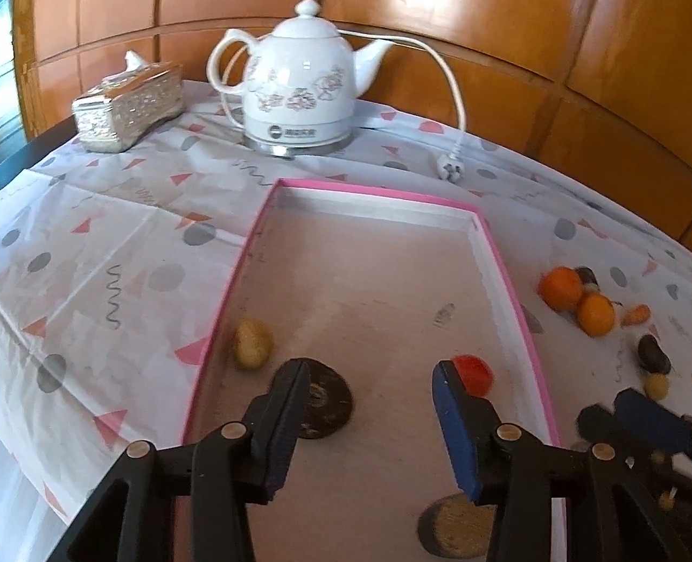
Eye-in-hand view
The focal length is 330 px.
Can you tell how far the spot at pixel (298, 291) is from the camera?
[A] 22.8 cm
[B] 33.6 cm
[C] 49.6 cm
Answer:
A
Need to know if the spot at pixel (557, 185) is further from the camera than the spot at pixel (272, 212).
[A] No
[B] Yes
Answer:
B
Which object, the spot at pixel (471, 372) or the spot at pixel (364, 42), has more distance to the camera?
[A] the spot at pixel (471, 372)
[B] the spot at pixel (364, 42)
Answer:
B
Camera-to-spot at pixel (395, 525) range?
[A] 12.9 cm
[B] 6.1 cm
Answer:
A
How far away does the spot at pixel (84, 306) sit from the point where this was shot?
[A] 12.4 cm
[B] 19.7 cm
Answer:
B
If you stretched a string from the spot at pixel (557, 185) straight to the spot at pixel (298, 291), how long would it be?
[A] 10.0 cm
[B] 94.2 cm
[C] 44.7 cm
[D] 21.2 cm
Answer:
C
